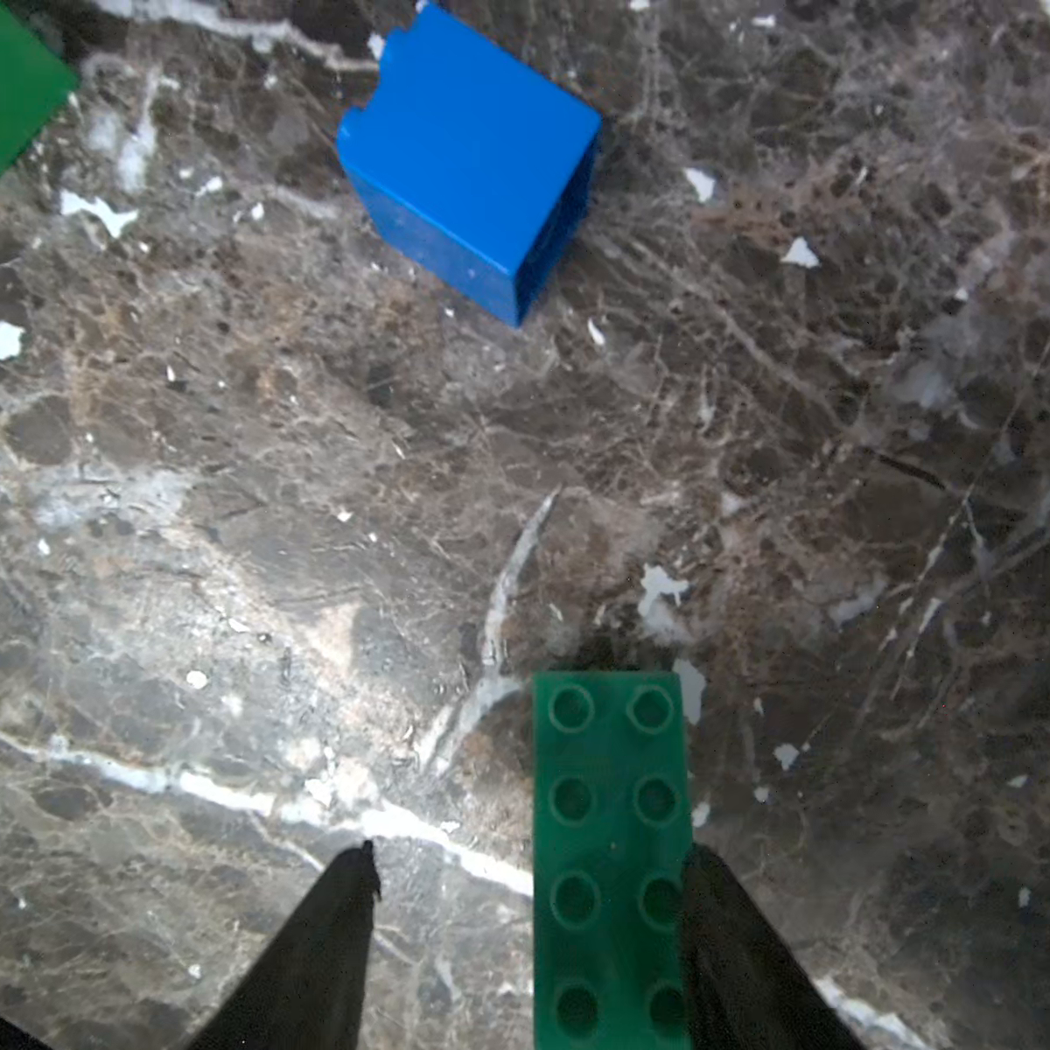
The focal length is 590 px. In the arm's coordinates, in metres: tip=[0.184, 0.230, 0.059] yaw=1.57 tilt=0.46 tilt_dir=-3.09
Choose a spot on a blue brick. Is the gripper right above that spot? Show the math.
Blue brick: pixel (466, 147)
Going straight down, the gripper lands at: (524, 843)
Offset right in the picture ≈ -0.012 m
Offset up in the picture ≈ 0.118 m
Picture right, in the arm's axes = (cos(yaw), sin(yaw)) = (cos(1.57), sin(1.57)) = (0.001, 1.000)
Picture up, in the arm's axes = (-sin(yaw), cos(yaw)) = (-1.000, 0.001)
Move = offset right * picture right + offset up * picture up = -0.012 * (0.001, 1.000) + 0.118 * (-1.000, 0.001) = (-0.118, -0.012) m
New position = tip + move = (0.184, 0.230) + (-0.118, -0.012) = (0.066, 0.218) m
Length of the move = sqrt((-0.118)^2 + (-0.012)^2) = 0.119 m
Lined up (within 0.02 m)? 0.119 >= 0.02, so no
